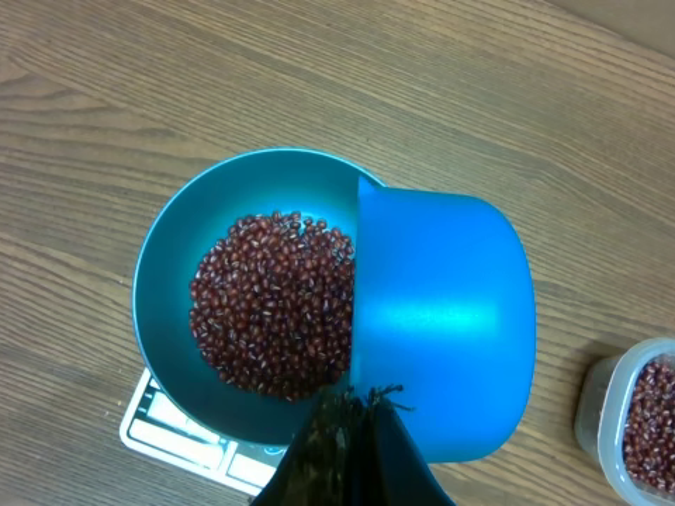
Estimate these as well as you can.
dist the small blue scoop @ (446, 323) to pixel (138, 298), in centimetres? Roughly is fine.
20 cm

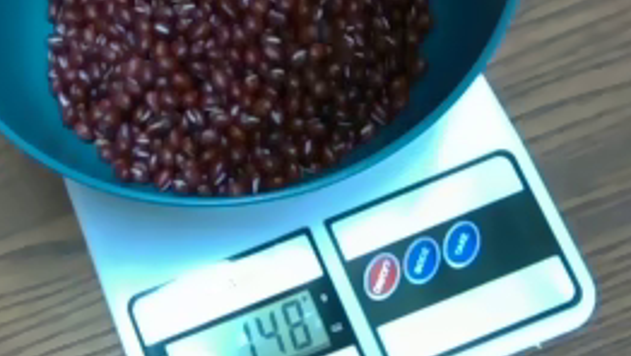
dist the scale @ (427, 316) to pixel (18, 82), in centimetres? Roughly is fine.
16 cm

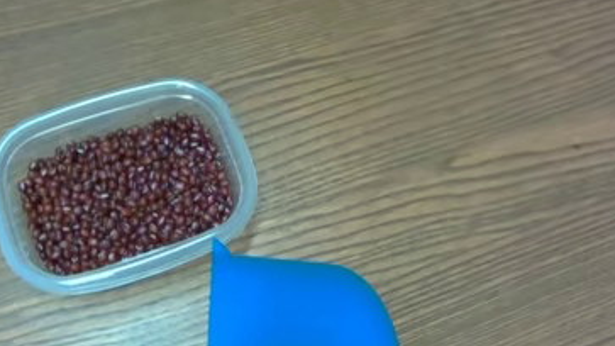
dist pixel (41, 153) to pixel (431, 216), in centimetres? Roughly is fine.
29 cm

